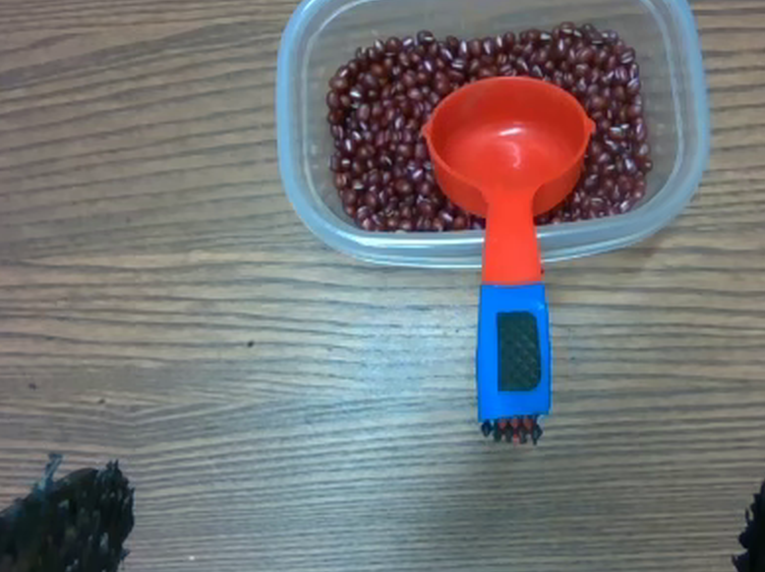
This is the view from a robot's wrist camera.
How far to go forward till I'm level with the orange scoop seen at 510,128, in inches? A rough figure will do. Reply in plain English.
Along the tool axis, the orange scoop seen at 510,128 sits beyond the tool tip by 8 inches.
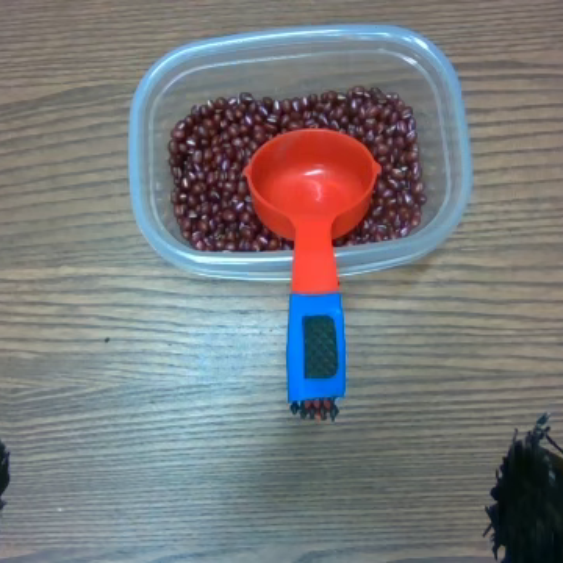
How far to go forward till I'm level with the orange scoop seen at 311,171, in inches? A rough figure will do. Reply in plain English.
Along the tool axis, the orange scoop seen at 311,171 sits beyond the tool tip by 8 inches.
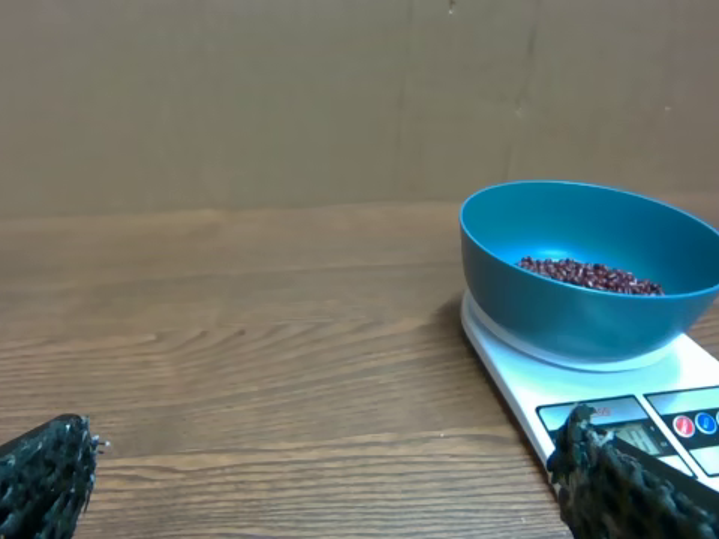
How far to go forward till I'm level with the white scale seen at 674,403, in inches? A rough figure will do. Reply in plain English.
Along the tool axis, the white scale seen at 674,403 sits beyond the tool tip by 6 inches.
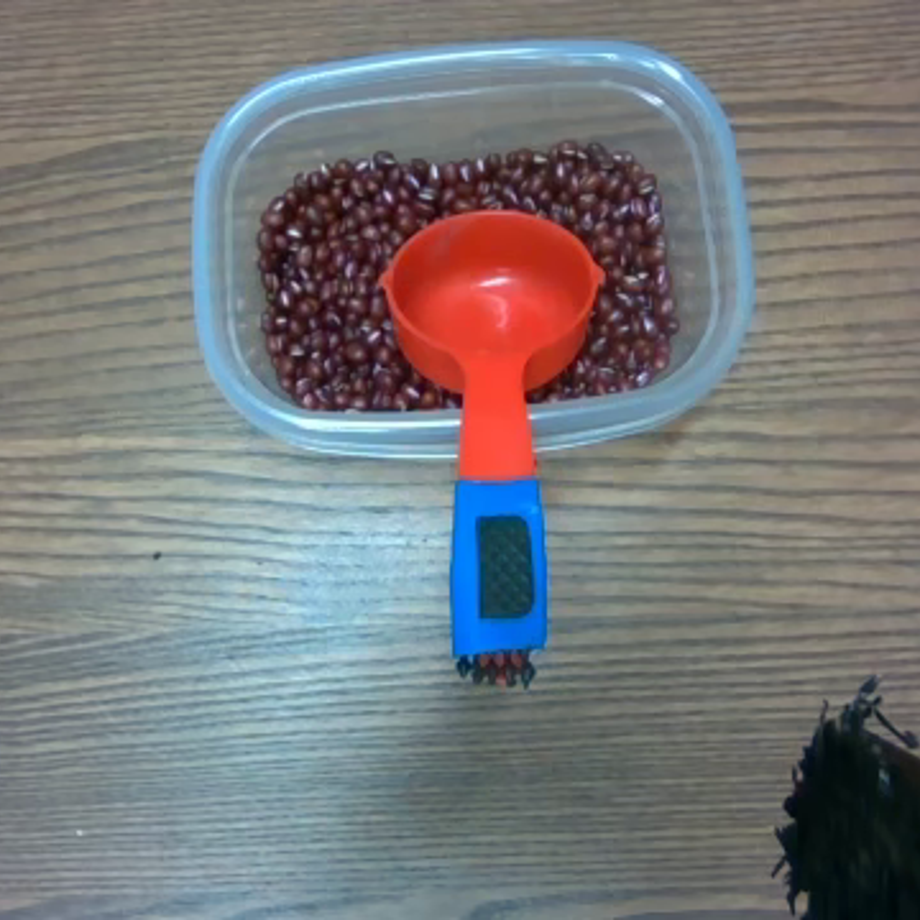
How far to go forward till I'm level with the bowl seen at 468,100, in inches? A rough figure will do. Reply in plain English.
Along the tool axis, the bowl seen at 468,100 sits beyond the tool tip by 8 inches.
